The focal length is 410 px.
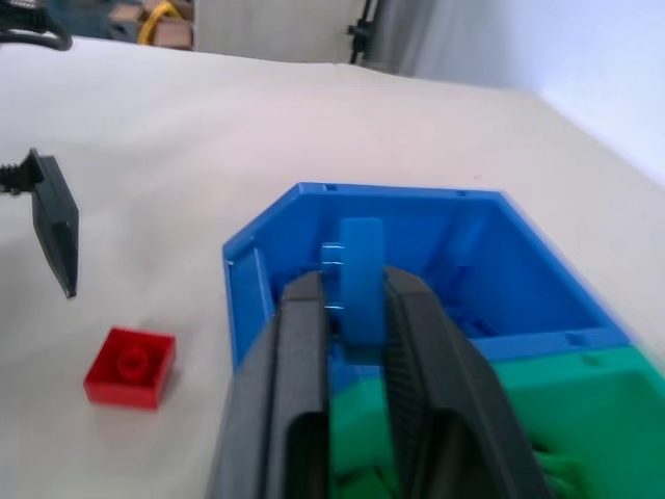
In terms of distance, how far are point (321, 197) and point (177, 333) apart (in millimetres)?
112

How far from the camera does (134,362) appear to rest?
7.81 inches

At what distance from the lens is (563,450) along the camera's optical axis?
20.2cm

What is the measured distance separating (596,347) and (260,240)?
17.3 cm

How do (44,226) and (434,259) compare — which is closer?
(44,226)

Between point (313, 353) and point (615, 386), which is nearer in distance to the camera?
point (313, 353)

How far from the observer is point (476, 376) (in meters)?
0.063

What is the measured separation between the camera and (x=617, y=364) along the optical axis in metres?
0.182

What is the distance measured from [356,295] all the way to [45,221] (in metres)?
0.165

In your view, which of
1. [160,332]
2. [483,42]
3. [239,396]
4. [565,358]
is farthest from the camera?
[483,42]

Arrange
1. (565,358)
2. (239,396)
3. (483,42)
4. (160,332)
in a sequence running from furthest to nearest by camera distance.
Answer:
(483,42)
(160,332)
(565,358)
(239,396)

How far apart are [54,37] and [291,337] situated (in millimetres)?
220

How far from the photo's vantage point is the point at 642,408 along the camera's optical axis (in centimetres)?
17.5

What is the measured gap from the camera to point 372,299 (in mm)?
82

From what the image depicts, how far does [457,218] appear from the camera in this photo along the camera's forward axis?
0.881ft

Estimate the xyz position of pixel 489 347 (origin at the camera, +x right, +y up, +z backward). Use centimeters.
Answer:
(6.8, -4.2, -17.2)

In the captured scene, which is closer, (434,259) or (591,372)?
(591,372)

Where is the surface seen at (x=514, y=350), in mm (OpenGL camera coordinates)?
(79, -43, -173)

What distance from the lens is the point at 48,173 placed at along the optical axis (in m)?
0.197

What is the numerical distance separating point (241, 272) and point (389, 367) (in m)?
0.156

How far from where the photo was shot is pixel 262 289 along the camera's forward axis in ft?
0.673

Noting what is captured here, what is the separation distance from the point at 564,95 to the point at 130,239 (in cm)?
75.4

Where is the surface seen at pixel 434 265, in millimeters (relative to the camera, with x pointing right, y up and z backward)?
(75, -12, -288)
